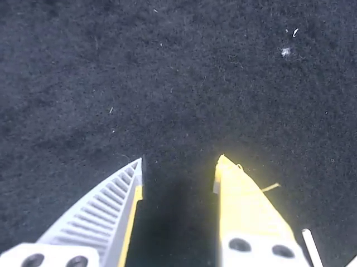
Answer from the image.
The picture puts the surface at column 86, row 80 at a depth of 13 cm.
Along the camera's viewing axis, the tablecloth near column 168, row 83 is 15 cm out.
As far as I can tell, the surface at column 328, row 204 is 18 cm from the camera.
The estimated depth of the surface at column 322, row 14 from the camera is 19 cm.
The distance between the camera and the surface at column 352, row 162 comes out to 19 cm.
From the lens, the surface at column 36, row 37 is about 13 cm away.
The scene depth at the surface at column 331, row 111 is 19 cm.
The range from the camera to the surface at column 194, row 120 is 15 cm.
